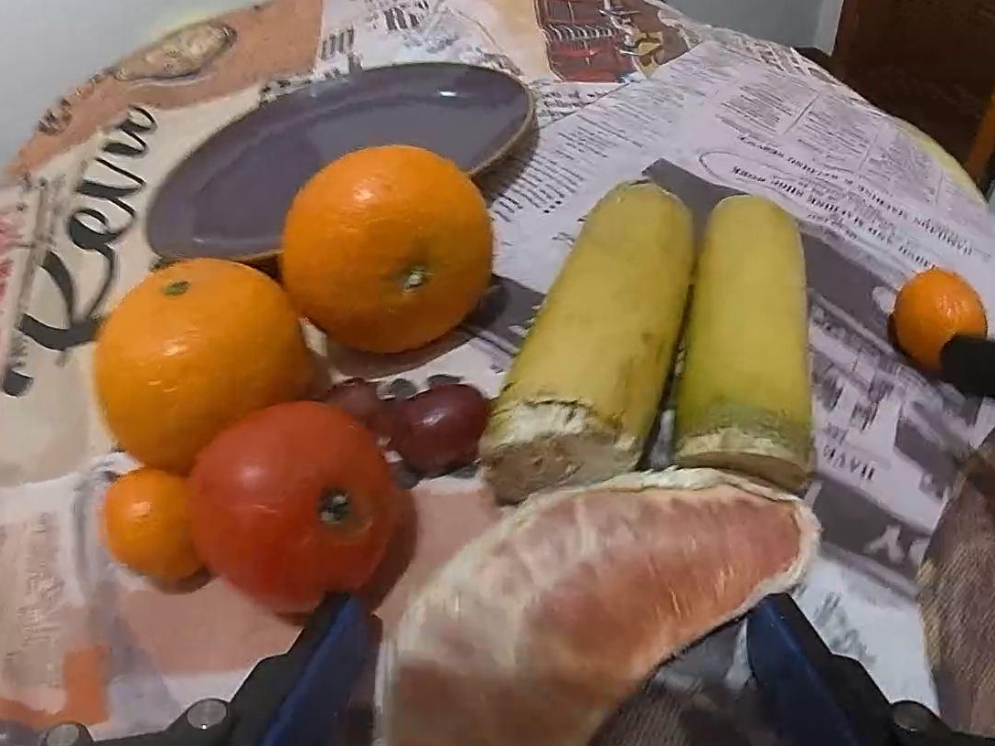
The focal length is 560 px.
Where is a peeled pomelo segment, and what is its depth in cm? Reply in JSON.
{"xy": [504, 666], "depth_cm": 9.5}
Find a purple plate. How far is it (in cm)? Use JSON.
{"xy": [225, 204], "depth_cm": 21.3}
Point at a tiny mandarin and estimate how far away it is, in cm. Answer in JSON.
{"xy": [936, 307], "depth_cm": 15.5}
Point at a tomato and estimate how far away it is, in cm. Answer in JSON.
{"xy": [295, 501], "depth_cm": 10.0}
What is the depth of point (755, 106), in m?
0.26
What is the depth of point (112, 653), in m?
0.11
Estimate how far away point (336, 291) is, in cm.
13.7
